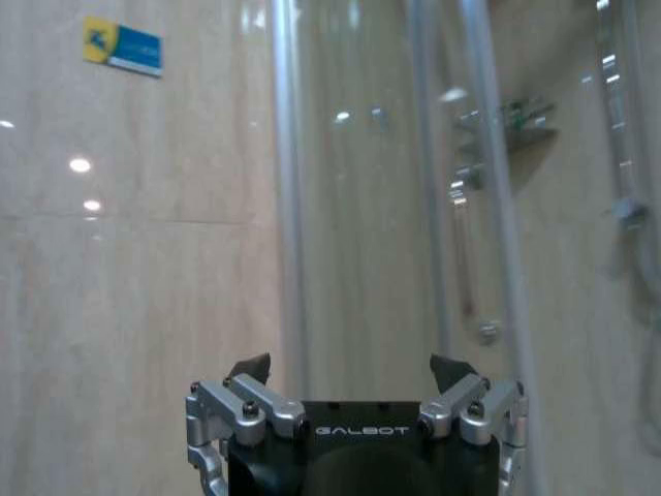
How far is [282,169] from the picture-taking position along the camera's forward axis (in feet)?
2.60
